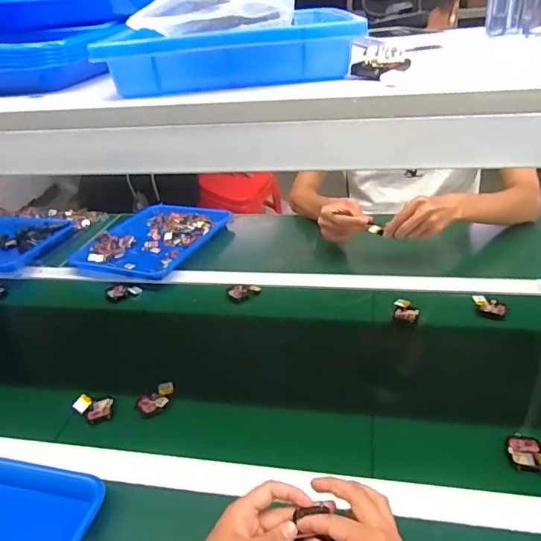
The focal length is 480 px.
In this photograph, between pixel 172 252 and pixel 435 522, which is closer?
pixel 435 522

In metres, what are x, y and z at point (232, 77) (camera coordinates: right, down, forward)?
(-0.032, -0.160, 0.402)

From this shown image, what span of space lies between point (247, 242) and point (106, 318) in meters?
0.373

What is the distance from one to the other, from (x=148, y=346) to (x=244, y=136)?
916 millimetres

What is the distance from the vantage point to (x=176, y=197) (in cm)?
179.1

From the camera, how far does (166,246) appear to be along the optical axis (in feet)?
3.415

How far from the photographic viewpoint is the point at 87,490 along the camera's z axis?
0.525 meters

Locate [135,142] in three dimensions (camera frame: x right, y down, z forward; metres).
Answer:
(-0.110, -0.103, 0.392)

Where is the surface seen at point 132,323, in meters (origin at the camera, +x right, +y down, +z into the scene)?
(-0.331, 0.126, 1.160)

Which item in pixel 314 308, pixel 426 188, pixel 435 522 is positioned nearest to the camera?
pixel 435 522

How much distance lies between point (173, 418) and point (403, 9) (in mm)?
744

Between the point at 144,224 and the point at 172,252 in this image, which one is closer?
the point at 172,252

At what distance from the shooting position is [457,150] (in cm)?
34.5

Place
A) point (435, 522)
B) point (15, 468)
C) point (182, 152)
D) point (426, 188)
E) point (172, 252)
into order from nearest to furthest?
point (182, 152)
point (435, 522)
point (15, 468)
point (172, 252)
point (426, 188)

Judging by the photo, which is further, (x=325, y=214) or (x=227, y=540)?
(x=325, y=214)

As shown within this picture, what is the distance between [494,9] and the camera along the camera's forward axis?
528mm

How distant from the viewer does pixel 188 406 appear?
0.650m

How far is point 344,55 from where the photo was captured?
39.5 cm

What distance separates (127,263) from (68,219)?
0.926 ft

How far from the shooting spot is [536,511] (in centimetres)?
48.9

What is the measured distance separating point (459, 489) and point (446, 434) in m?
0.070

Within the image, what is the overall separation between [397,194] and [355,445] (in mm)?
719

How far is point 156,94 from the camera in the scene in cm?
40.3
